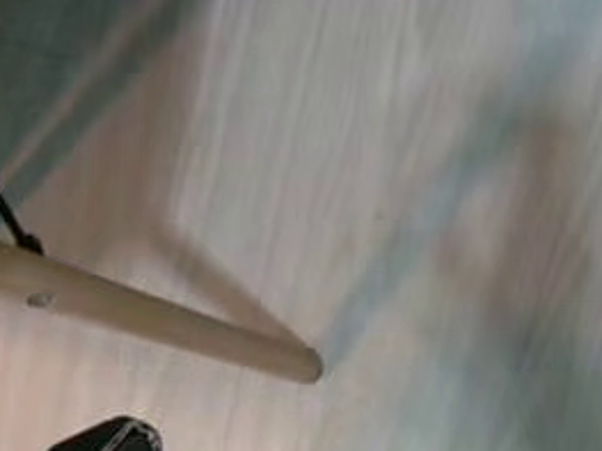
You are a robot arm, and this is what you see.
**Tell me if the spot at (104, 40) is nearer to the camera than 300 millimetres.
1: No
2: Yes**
1: No

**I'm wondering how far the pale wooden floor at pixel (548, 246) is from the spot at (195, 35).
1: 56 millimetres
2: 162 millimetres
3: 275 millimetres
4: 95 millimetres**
3: 275 millimetres

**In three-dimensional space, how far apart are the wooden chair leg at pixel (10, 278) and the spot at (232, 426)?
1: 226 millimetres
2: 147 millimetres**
1: 226 millimetres

